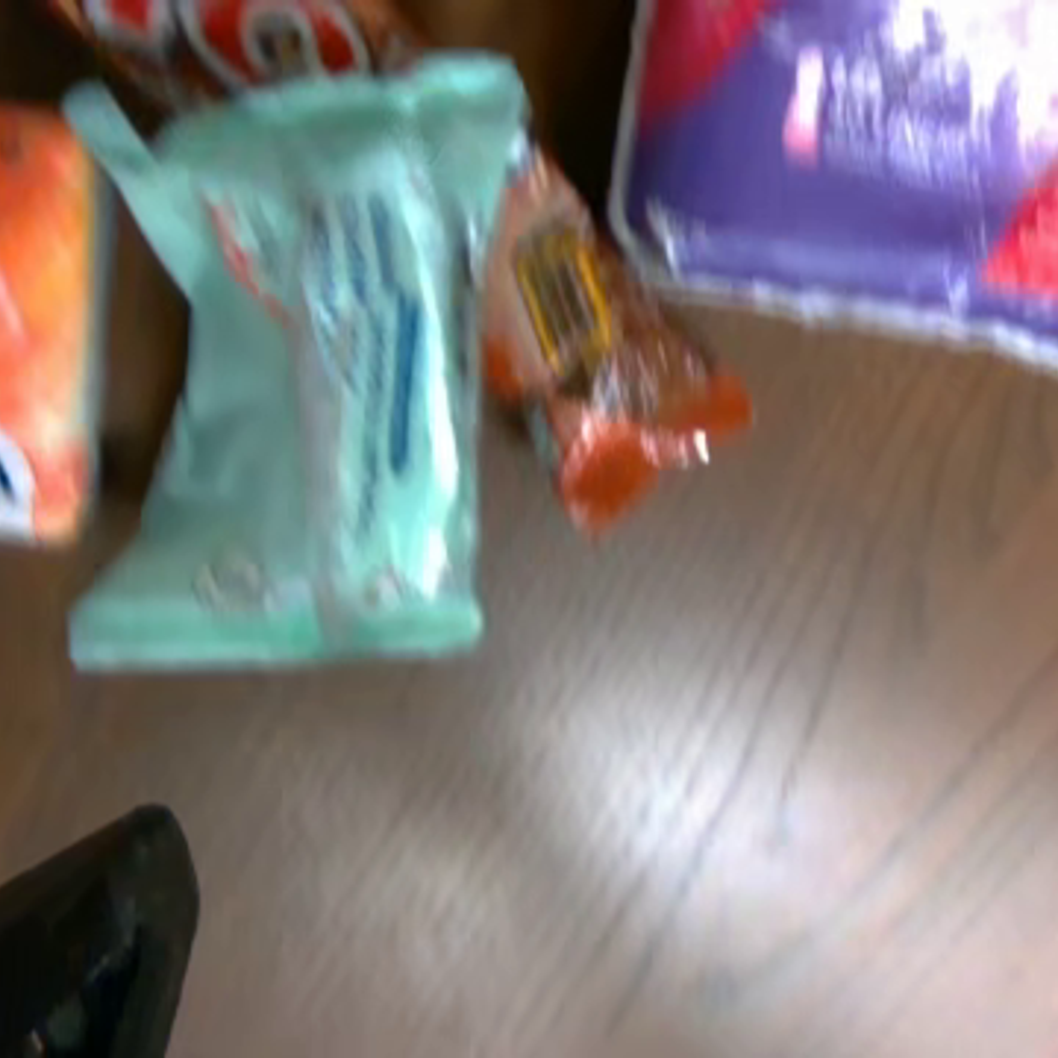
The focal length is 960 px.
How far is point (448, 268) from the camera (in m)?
0.177
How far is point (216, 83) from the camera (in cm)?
19.1
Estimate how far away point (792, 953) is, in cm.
30.6
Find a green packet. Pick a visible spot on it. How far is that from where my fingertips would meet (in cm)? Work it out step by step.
Where the fingertips would meet: pixel (647, 875), depth ~ 9.5 cm
Green packet: pixel (315, 192), depth ~ 16.8 cm
Forward = object depth - fingertip depth = 16.8 - 9.5 = 7.3 cm
Right of the fingertips ~ -5.9 cm
Down from the fingertips ~ -9.3 cm
Straight-line distance = sqrt(forward**2 + right**2 + down**2) = sqrt(7.3**2 + (-5.9)**2 + (-9.3)**2) = 13.2 cm
